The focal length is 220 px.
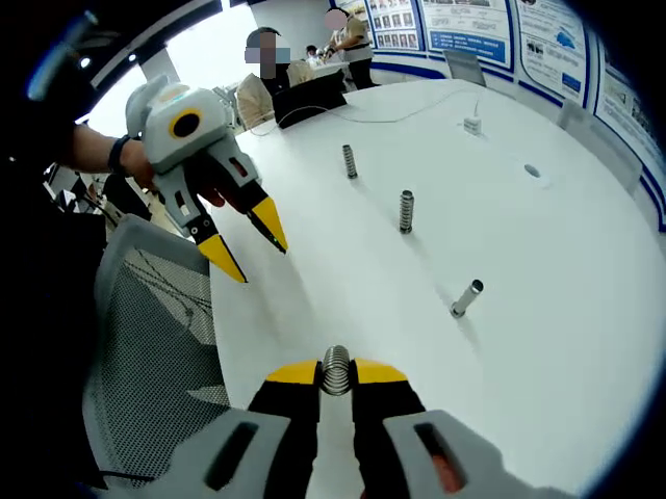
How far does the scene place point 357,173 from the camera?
1.106 feet

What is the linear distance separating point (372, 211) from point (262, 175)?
26.0cm

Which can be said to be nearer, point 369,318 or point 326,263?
point 369,318

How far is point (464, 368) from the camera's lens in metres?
0.160

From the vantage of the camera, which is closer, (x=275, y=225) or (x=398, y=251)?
(x=275, y=225)

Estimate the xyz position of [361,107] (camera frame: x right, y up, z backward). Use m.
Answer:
(0.072, 0.443, -0.534)

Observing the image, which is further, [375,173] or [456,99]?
[456,99]

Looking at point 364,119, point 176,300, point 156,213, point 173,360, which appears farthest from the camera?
point 156,213

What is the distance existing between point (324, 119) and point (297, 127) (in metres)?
0.080

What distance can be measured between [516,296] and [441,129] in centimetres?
39.4

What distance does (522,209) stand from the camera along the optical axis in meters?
0.236

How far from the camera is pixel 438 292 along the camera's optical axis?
0.208m

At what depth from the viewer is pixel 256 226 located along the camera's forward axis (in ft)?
0.592

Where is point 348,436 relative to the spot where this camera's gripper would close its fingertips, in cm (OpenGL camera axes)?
(0.6, -9.9, -2.3)

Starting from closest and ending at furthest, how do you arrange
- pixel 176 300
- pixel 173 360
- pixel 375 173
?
pixel 173 360
pixel 176 300
pixel 375 173

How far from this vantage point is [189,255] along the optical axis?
0.297m

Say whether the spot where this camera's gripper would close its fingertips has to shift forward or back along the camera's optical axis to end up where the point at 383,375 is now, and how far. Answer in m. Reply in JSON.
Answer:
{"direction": "back", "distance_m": 0.043}

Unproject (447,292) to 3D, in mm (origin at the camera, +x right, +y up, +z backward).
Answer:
(115, -37, -205)

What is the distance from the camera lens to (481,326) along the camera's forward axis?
0.176m

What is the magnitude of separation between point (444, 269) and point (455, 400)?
0.139 meters

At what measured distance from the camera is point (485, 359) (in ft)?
0.517

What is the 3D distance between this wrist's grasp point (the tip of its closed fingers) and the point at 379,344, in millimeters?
79

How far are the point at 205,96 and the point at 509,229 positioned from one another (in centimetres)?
35.9

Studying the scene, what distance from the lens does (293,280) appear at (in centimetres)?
25.4

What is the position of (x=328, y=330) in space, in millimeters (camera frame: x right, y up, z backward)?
(-9, -73, -212)

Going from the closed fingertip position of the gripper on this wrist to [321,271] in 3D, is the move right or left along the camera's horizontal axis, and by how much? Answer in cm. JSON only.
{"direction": "left", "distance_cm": 2.3}

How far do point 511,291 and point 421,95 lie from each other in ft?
2.293
